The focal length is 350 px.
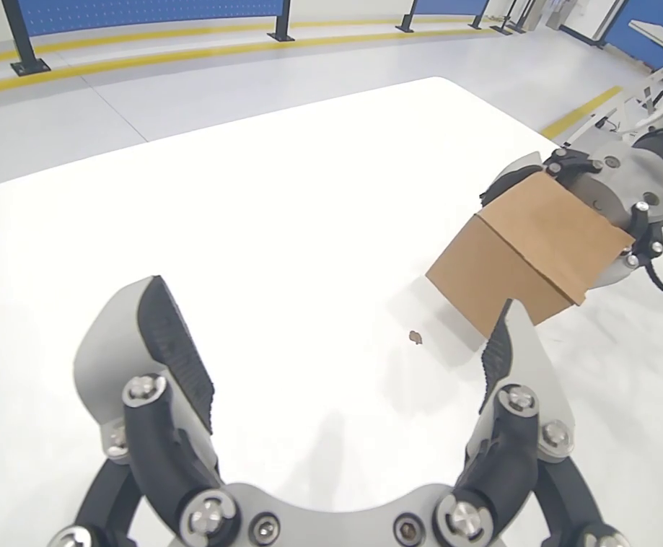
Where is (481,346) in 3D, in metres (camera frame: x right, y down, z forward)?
(0.135, 0.065, 0.304)

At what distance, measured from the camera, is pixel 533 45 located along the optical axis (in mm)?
3814

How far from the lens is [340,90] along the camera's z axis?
1.995m

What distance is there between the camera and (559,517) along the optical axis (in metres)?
0.069

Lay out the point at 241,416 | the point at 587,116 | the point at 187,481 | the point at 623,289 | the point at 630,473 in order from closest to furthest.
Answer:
the point at 187,481 < the point at 241,416 < the point at 630,473 < the point at 623,289 < the point at 587,116

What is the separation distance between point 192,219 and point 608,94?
451.9cm

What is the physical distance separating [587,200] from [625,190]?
0.025 m

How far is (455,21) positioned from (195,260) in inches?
174.48

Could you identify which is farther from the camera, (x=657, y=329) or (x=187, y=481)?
(x=657, y=329)

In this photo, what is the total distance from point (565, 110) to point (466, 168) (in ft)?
9.678

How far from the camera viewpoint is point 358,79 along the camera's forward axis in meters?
2.134

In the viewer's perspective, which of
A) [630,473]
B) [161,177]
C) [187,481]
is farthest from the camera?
[161,177]

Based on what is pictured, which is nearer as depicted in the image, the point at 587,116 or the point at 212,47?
the point at 212,47

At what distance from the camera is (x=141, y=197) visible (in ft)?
1.077

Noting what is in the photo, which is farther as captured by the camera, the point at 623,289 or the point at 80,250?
the point at 623,289

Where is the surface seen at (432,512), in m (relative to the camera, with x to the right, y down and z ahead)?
(0.017, 0.041, 0.056)

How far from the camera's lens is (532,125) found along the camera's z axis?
2.329 m

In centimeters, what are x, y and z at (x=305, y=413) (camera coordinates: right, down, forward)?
(-1.8, 9.7, 23.5)

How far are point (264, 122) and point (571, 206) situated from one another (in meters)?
0.374

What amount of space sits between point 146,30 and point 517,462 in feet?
8.136

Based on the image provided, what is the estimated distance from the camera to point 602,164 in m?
0.246

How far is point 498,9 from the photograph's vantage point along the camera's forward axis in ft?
12.341

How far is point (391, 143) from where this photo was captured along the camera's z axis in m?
0.499
